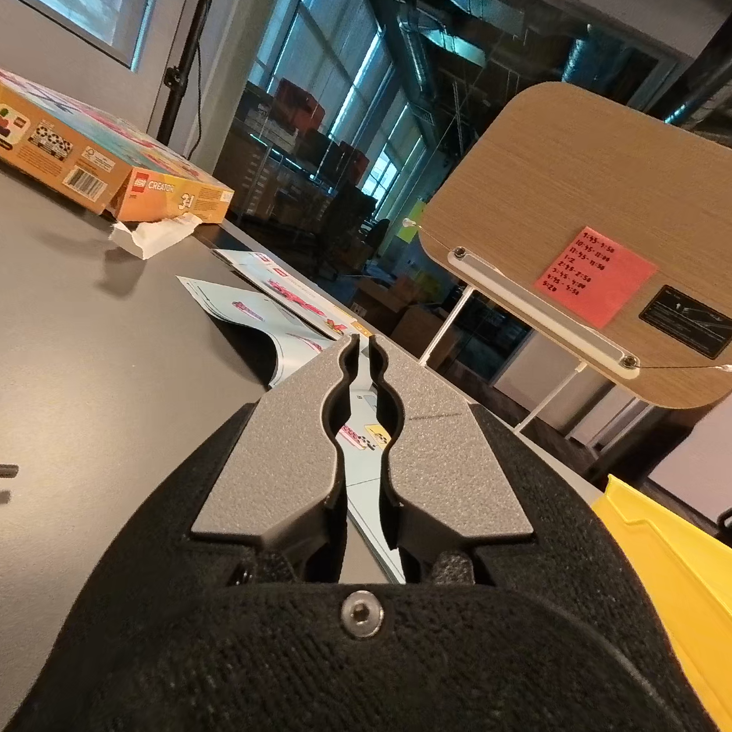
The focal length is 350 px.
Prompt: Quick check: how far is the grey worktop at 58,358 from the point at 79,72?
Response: They're about 345.8 cm apart.

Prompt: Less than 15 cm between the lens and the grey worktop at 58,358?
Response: No.

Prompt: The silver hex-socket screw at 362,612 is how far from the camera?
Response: Close to 5.3 cm.

